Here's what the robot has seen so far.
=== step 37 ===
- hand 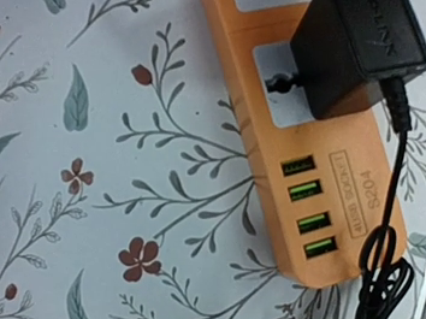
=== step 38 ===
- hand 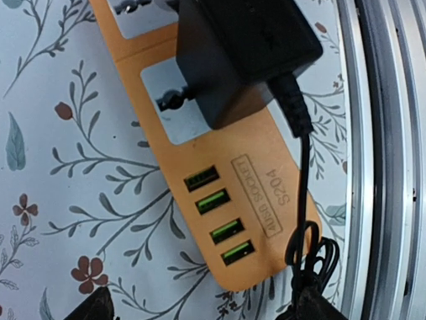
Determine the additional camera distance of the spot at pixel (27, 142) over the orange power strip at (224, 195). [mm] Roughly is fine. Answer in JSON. {"estimate_mm": 21}
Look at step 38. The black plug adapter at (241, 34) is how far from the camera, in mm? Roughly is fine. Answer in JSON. {"estimate_mm": 62}
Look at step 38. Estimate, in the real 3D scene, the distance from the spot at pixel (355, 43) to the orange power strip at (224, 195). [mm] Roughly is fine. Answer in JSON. {"estimate_mm": 137}
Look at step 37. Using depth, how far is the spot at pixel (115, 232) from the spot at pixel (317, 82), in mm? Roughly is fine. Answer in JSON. {"estimate_mm": 104}
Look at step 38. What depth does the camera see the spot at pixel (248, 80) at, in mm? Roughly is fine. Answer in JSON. {"estimate_mm": 62}
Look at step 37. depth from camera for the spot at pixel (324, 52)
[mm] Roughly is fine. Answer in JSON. {"estimate_mm": 124}
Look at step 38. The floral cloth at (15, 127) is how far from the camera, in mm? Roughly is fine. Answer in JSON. {"estimate_mm": 126}
